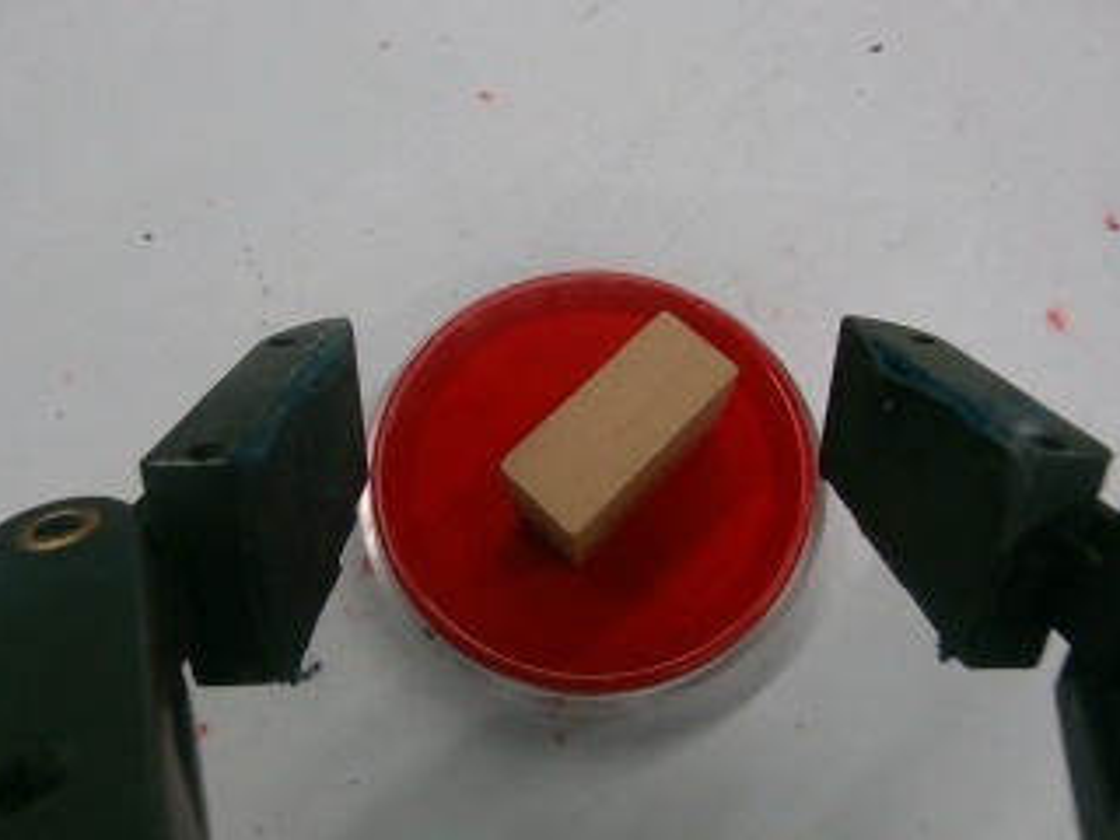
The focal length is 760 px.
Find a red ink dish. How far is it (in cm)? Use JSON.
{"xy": [621, 624], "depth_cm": 12.1}
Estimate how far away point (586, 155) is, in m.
0.175
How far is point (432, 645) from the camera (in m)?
0.125
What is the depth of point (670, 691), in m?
0.126
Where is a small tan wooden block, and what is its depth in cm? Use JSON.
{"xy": [624, 428], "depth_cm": 10.9}
